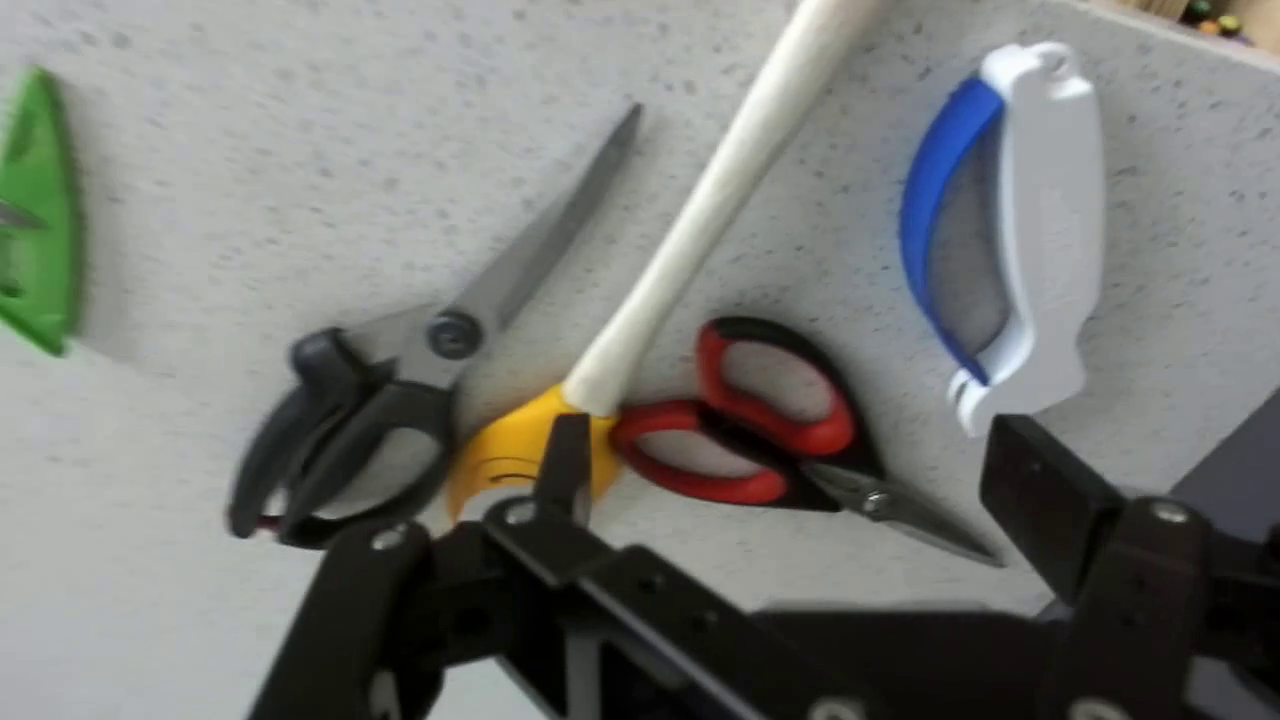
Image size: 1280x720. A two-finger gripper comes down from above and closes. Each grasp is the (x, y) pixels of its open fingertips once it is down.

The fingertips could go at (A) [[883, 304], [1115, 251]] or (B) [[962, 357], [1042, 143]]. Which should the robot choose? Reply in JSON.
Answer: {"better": "A", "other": "finger_hits_object"}

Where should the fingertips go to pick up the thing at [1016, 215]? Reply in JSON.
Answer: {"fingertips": [[872, 292], [1130, 230]]}

